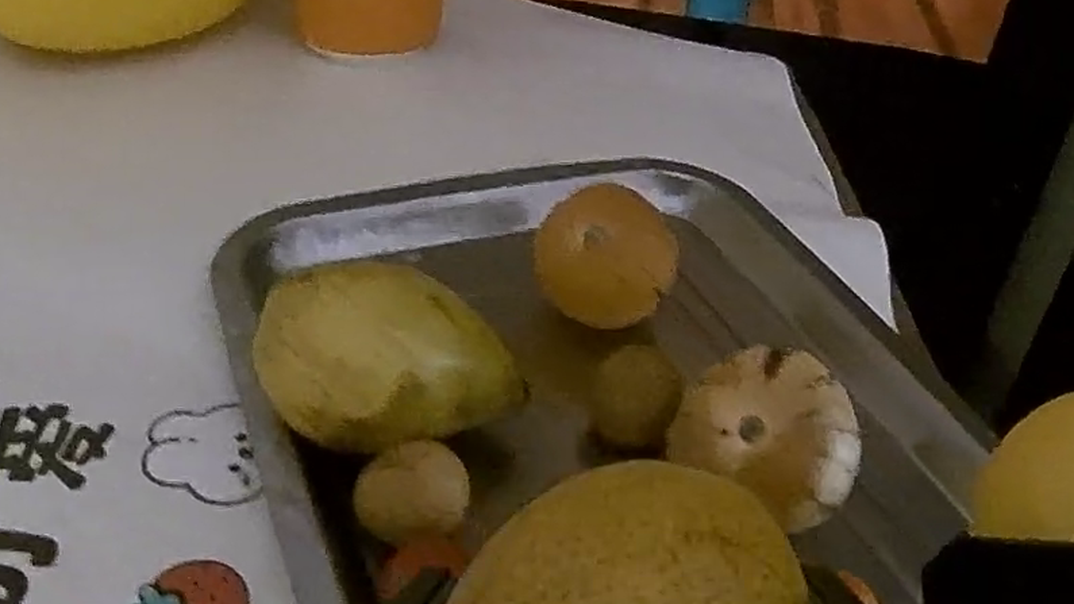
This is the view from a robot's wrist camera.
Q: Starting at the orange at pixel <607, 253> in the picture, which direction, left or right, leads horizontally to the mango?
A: Left.
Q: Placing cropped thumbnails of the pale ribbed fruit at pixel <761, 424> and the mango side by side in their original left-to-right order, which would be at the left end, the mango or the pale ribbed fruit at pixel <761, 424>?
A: The mango.
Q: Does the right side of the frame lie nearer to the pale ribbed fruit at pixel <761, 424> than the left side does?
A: Yes.
